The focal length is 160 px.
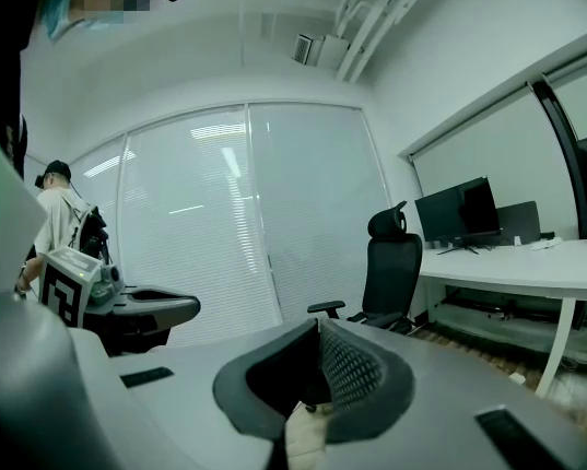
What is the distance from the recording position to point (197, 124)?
1283mm

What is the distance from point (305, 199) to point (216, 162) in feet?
2.621

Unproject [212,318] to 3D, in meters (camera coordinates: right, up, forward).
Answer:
(-0.617, -0.615, 1.123)

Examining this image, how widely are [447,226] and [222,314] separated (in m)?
1.859

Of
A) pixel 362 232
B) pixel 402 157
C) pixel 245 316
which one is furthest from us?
pixel 402 157

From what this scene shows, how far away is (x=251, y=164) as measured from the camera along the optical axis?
131.4 cm

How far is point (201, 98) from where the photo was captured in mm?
1319

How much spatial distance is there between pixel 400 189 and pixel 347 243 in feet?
2.941

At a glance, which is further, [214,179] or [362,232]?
[362,232]

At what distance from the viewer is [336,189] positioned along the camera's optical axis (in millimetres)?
1404

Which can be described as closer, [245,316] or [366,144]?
[245,316]

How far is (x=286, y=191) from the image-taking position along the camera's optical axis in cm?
133.1

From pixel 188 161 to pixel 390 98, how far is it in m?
2.256

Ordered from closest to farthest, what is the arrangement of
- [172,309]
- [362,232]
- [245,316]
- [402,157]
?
1. [172,309]
2. [245,316]
3. [362,232]
4. [402,157]

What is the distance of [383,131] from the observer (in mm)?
1589

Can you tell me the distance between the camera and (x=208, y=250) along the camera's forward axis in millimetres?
1184

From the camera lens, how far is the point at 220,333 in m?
1.115

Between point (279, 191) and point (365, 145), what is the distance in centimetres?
107.8

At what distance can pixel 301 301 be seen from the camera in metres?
1.243

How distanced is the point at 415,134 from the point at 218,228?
2.035 metres

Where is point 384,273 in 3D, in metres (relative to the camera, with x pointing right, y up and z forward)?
(0.478, -0.209, 0.785)

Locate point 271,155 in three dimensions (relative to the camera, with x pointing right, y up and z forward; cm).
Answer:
(-19.9, 67.6, 135.1)

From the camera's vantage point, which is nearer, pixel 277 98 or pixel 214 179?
pixel 214 179
